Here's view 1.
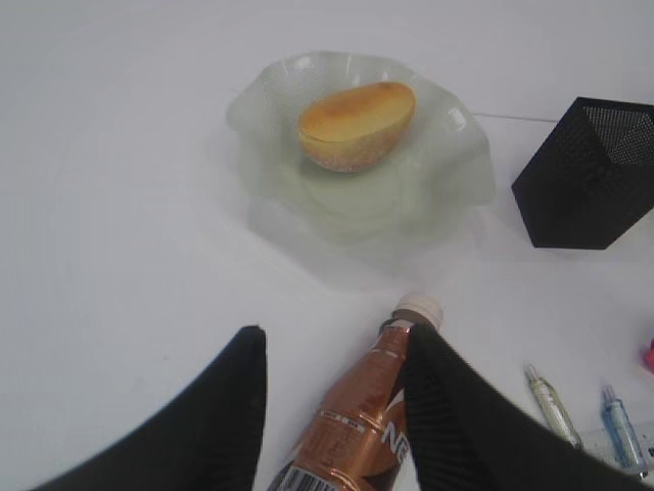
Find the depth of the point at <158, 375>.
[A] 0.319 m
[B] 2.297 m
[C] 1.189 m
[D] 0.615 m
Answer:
[A]
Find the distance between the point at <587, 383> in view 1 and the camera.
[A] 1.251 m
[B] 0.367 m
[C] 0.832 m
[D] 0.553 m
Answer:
[B]
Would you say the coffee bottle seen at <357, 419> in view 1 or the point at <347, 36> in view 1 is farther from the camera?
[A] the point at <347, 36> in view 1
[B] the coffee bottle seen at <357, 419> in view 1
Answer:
[A]
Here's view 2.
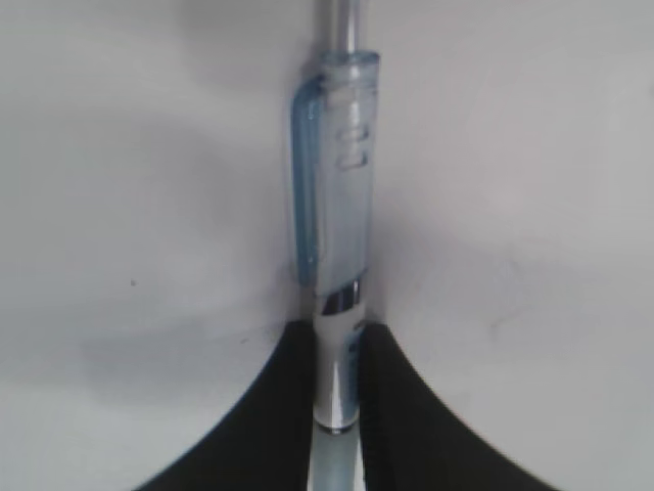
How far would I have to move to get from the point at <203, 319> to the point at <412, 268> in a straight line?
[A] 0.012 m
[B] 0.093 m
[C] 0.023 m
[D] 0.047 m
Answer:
[D]
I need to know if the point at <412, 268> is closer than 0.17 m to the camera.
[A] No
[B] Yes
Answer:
[B]
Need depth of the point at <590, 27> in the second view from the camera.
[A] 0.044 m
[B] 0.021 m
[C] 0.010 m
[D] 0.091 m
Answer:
[D]
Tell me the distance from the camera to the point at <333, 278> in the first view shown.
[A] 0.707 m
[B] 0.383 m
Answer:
[B]
